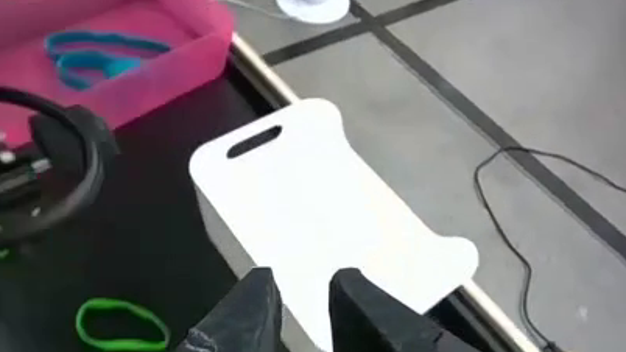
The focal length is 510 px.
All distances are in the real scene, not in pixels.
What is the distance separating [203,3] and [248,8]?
5.228 feet

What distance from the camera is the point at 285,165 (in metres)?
0.453

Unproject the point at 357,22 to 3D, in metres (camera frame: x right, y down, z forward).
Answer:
(0.169, -0.607, 2.081)

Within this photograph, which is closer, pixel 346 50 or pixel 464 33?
pixel 346 50

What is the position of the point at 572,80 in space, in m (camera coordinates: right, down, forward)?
(0.969, -0.357, 2.032)

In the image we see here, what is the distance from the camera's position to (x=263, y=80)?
1.773ft

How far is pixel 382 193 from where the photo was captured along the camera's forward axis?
416mm

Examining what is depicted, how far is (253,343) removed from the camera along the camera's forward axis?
0.226 ft

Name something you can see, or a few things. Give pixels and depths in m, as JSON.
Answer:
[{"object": "white basket", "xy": [329, 226], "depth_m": 0.445}]

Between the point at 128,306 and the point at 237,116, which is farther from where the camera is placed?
the point at 237,116

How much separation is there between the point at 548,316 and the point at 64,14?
53.20 inches

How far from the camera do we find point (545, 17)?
2268 millimetres

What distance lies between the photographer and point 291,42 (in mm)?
1951

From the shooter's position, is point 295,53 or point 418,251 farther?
point 295,53

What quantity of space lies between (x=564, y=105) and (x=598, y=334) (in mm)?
885

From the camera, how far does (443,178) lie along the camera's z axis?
164.1 centimetres

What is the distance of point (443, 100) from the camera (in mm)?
1867

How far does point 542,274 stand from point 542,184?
1.105 ft
